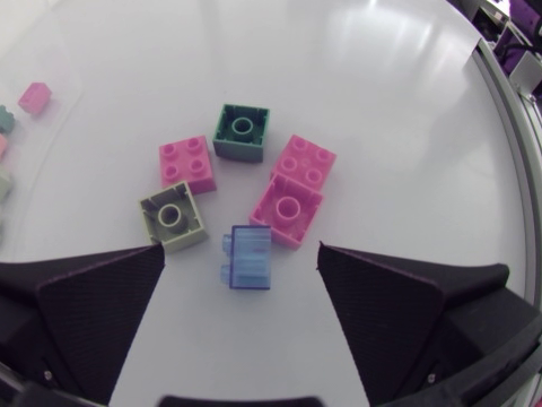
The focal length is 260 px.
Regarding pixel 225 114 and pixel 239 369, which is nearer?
pixel 239 369

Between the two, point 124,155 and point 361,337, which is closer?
point 361,337

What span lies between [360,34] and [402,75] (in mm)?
73

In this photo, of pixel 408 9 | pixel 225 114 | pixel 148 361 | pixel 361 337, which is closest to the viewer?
pixel 361 337

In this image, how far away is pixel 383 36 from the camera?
0.241 meters

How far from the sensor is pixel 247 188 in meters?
0.165

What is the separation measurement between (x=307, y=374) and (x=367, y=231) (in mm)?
97

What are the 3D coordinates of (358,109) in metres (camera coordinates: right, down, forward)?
(0.074, -0.076, 0.194)

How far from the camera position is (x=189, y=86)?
194 mm

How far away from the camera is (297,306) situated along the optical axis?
141 millimetres

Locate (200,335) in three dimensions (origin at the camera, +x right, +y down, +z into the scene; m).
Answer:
(-0.039, 0.078, 0.131)

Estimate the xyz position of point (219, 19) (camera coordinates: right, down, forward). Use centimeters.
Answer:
(-5.3, -21.1, 23.5)

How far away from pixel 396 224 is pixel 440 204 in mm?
48

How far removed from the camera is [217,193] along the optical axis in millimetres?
162

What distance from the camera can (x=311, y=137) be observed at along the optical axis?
181 mm

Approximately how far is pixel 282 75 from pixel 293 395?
0.239m

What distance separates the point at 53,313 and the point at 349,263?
8.6 cm

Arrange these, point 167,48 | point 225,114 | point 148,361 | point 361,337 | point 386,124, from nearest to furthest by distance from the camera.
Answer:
1. point 361,337
2. point 148,361
3. point 225,114
4. point 386,124
5. point 167,48

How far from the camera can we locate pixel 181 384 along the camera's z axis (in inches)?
4.68

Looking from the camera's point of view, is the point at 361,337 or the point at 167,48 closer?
the point at 361,337

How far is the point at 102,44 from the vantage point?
0.221 metres

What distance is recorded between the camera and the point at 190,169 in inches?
5.63

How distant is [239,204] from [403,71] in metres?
0.220
